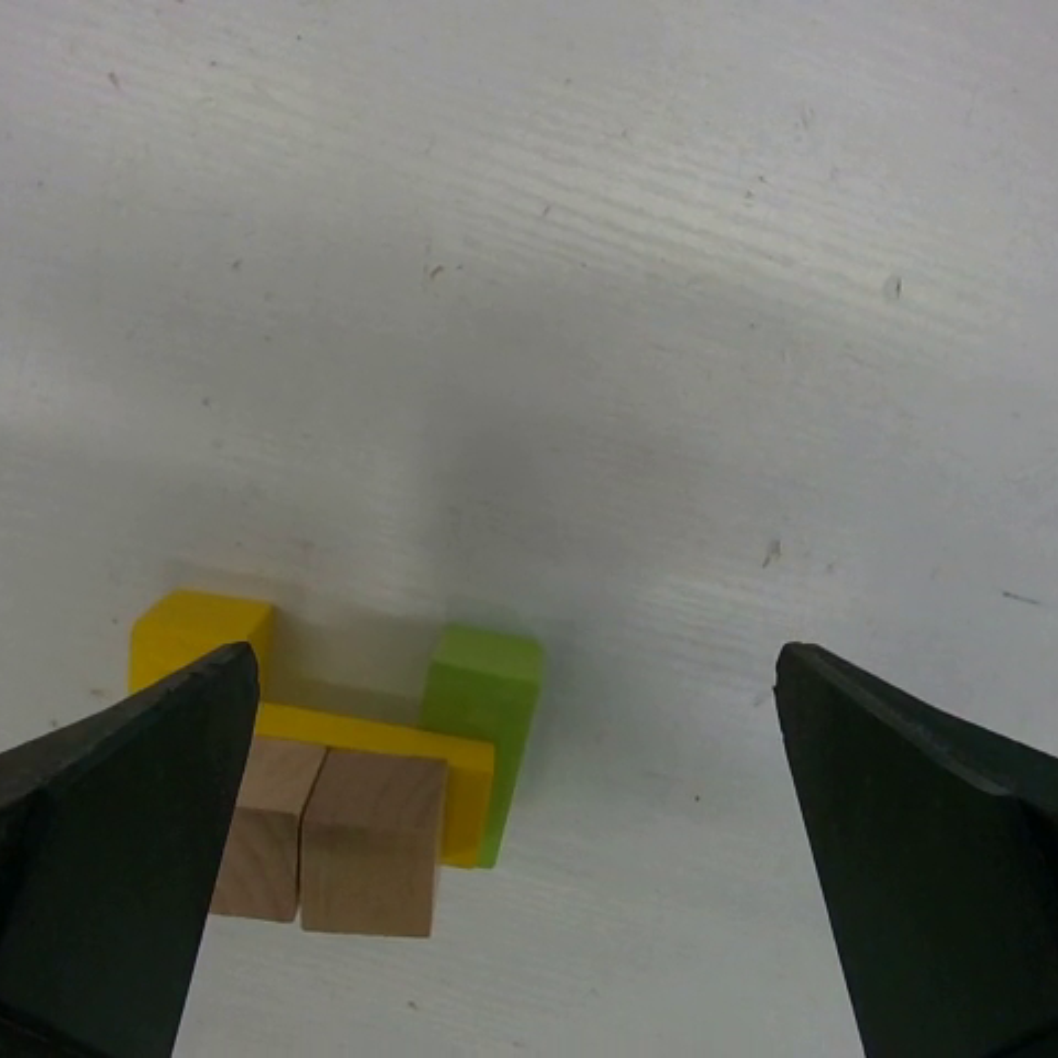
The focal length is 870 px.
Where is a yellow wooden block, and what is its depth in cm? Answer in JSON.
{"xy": [186, 627], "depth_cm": 18.8}
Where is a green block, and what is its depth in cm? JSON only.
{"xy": [483, 673], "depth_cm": 18.8}
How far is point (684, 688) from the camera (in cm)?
21.3
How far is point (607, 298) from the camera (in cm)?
18.8
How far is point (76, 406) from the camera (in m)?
0.191
